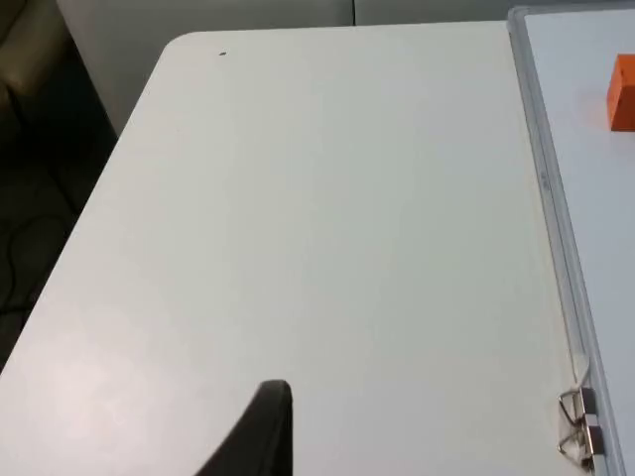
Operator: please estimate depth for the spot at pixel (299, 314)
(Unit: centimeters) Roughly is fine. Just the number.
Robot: 47
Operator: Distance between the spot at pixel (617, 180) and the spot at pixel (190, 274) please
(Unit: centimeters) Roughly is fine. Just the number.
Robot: 37
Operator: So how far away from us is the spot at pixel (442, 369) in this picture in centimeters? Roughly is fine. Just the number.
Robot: 43
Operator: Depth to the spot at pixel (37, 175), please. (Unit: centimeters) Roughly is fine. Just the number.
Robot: 186
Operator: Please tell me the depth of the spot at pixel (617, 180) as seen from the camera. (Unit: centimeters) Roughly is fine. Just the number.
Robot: 52
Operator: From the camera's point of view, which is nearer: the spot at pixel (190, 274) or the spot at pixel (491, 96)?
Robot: spot at pixel (190, 274)
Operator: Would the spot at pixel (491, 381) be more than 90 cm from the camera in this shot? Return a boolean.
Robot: false
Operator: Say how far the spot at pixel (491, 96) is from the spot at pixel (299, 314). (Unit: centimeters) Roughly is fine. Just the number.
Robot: 32
